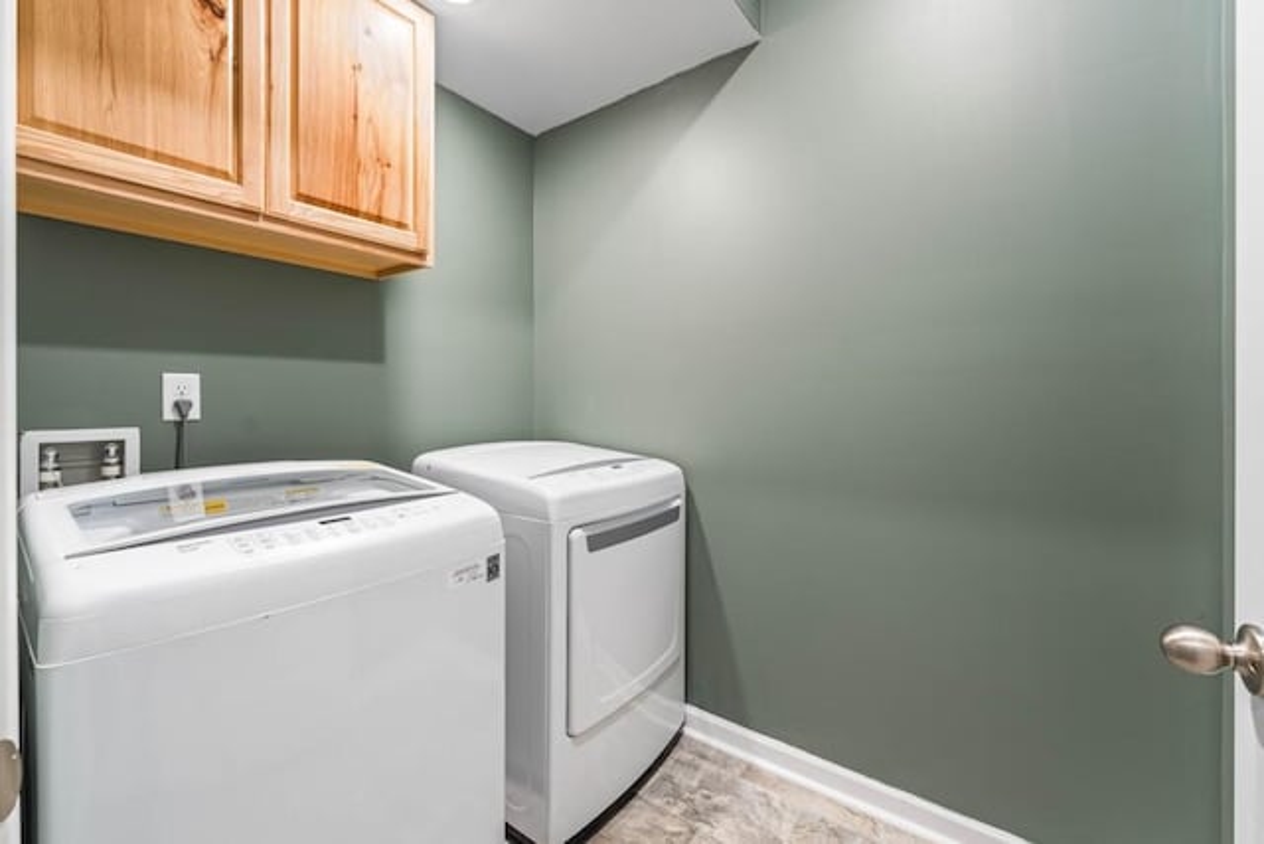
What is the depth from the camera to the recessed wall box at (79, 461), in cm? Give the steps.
Opposite edges: (18, 463), (140, 459)
Real size across the view ~ 27.6 cm
Apparent size = sqrt((140 - 18)**2 + (463 - 459)**2) = 122 px
Focal length ~ 520 px
Depth = focal length * real size / apparent size = 520 * 27.6 / 122 = 117.6 cm
